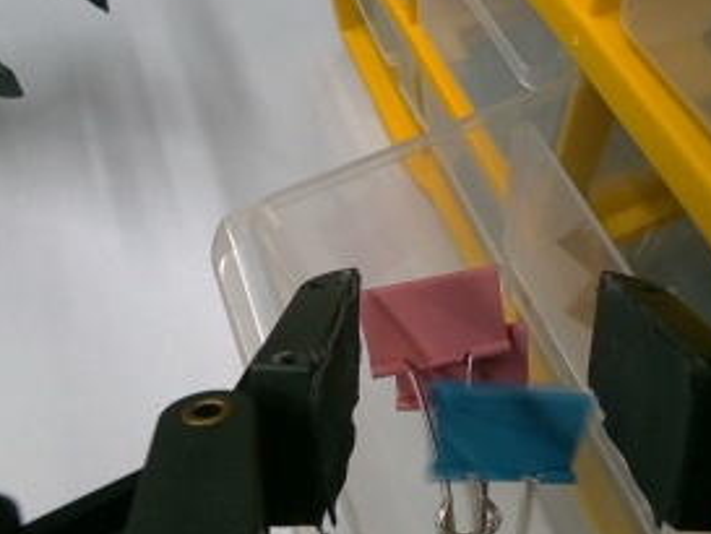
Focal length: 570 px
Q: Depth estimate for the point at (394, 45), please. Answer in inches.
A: 11.0 inches
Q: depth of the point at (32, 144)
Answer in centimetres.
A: 43.0 centimetres
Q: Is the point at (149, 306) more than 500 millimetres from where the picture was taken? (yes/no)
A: no
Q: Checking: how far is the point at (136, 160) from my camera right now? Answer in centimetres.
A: 40.9 centimetres
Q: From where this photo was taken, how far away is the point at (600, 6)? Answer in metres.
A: 0.115 metres
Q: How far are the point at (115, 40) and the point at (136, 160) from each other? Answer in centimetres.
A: 12.6 centimetres
